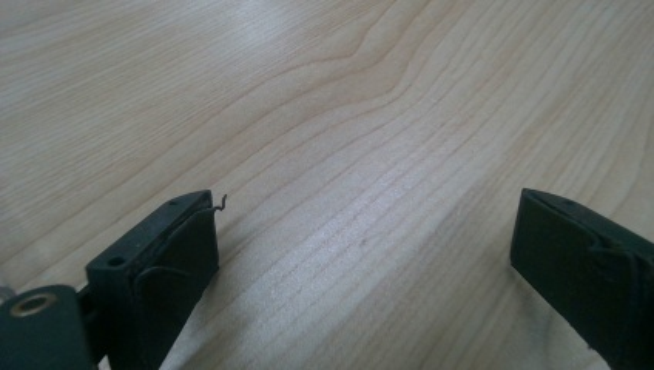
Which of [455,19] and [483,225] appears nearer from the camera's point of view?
[483,225]

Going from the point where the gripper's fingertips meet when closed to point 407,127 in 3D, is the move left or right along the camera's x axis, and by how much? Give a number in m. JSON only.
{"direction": "right", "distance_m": 0.020}

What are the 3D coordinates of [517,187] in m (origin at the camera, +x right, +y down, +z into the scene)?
(0.065, 0.001, 0.113)

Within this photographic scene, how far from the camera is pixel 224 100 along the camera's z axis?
129mm

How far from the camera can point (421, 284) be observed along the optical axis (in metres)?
0.098

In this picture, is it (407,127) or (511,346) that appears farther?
(407,127)

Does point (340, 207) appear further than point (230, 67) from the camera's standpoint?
No

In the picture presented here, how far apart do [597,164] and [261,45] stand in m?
0.138

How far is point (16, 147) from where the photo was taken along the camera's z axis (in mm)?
118

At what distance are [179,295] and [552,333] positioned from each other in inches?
3.86

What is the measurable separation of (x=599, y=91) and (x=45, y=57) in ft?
0.749

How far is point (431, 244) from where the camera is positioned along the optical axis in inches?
4.08

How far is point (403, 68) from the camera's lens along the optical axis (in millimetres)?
138

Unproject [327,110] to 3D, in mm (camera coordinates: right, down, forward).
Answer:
(0, -29, 127)

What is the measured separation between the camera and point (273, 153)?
0.118 m

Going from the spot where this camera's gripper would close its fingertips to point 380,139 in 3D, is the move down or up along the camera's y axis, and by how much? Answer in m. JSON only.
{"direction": "up", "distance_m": 0.024}

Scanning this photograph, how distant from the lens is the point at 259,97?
0.130 meters

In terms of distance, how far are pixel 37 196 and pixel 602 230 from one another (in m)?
0.156

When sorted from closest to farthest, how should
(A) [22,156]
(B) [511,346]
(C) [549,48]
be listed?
(B) [511,346]
(A) [22,156]
(C) [549,48]

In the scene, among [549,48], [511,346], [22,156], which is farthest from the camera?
[549,48]

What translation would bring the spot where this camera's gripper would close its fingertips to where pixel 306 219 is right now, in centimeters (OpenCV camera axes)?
(-1.6, 0.4, -0.7)

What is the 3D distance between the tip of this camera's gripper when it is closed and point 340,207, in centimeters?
0.7

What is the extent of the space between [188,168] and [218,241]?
29mm

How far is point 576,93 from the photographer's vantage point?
0.134m

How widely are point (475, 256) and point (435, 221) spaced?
0.016 meters

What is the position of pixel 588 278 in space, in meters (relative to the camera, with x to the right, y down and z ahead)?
(0.053, 0.019, 0.067)

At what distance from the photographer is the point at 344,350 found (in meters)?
0.090
